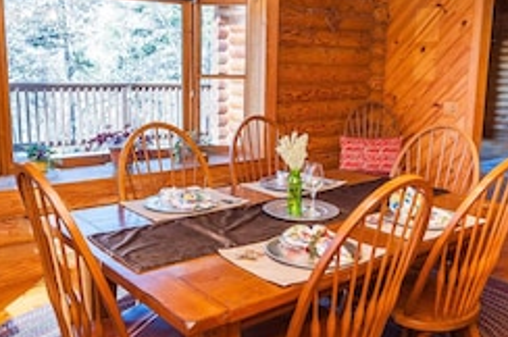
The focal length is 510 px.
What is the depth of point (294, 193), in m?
2.070
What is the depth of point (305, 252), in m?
1.686
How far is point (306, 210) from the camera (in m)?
2.206
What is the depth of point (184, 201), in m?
2.280
